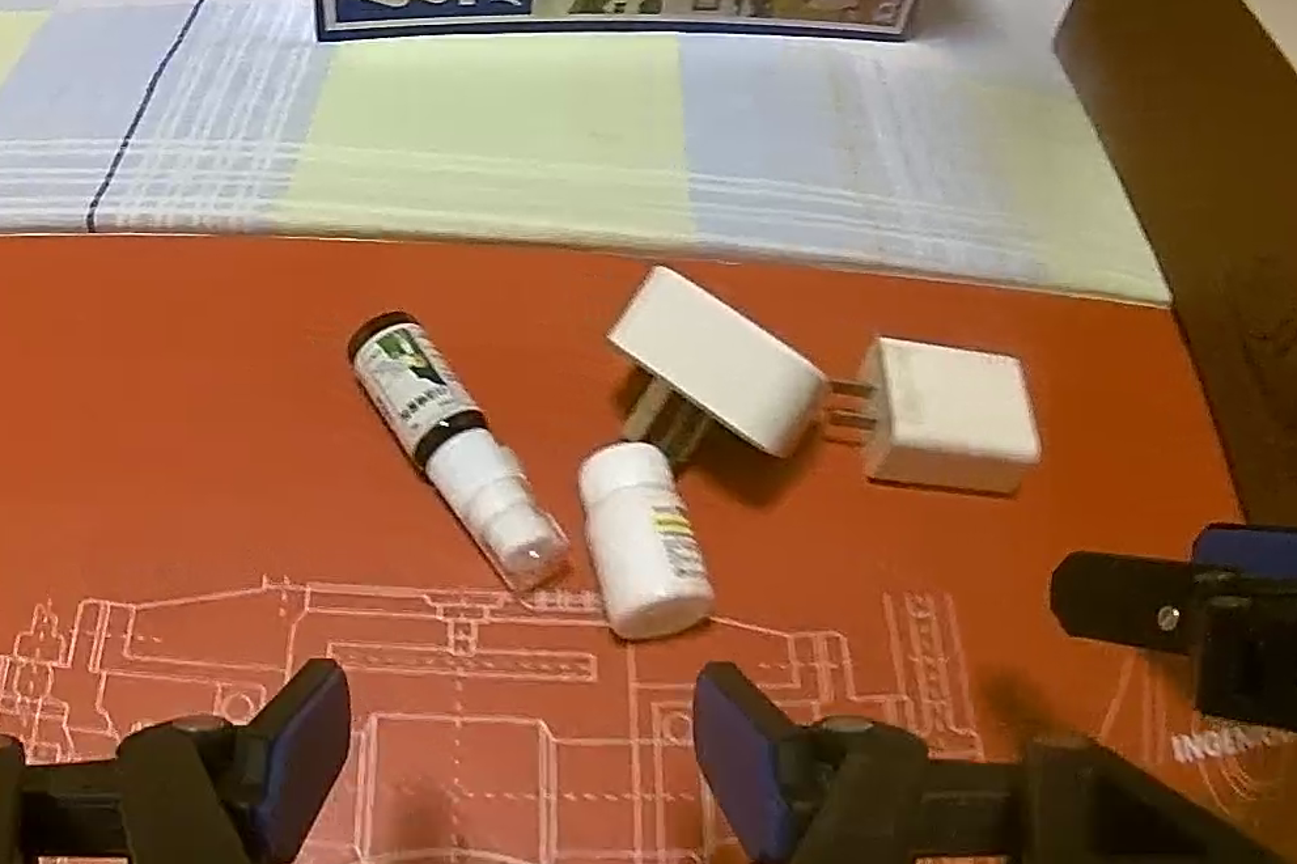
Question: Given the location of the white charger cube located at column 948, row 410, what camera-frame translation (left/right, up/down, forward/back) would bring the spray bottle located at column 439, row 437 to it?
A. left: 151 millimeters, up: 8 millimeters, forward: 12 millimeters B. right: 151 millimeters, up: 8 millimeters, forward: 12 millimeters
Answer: B. right: 151 millimeters, up: 8 millimeters, forward: 12 millimeters

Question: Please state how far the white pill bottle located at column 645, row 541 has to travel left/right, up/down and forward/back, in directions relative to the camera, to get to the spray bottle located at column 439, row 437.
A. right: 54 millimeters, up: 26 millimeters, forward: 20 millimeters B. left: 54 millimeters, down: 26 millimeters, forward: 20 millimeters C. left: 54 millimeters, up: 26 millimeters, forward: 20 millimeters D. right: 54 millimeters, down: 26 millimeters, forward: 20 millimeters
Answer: C. left: 54 millimeters, up: 26 millimeters, forward: 20 millimeters

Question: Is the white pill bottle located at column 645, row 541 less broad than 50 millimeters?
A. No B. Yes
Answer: B. Yes

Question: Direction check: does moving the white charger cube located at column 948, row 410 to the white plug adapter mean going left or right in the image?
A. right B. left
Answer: B. left

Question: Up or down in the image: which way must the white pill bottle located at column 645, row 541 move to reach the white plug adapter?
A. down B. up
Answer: B. up

